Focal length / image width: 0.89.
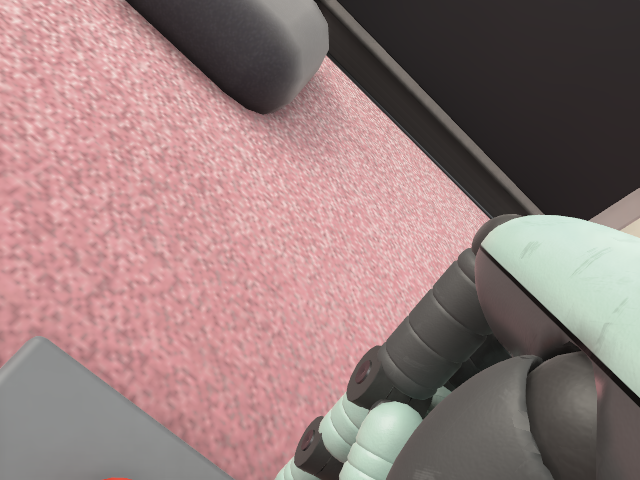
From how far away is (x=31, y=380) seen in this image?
0.545ft

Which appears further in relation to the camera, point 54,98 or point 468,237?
point 468,237

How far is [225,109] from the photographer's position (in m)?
0.391

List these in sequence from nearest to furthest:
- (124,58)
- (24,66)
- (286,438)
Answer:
(286,438) → (24,66) → (124,58)

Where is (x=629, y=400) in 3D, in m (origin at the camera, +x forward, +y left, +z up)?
(0.062, -0.033, -0.017)

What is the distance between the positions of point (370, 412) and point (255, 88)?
31.0 centimetres

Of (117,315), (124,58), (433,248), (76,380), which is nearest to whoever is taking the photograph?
(76,380)

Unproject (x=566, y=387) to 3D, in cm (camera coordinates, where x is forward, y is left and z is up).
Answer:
(7.1, -3.1, -1.8)

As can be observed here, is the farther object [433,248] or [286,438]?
[433,248]

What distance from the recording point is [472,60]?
66.6 centimetres

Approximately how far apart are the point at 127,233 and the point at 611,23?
57.9 centimetres

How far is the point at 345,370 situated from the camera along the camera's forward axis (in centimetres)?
31.5

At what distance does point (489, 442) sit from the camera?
0.072 metres

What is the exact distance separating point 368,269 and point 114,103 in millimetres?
192

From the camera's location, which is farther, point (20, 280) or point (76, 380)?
point (20, 280)

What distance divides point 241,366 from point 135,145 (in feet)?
0.431

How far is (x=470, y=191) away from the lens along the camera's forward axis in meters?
0.647

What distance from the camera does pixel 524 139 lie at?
2.293 ft

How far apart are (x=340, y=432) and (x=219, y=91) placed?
30.8 centimetres

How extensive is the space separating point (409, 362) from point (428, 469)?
0.055 meters

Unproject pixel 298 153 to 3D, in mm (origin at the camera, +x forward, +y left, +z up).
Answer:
(426, 16, 64)

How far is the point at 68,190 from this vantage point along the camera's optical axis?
257mm

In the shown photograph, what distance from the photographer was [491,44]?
65.2 cm
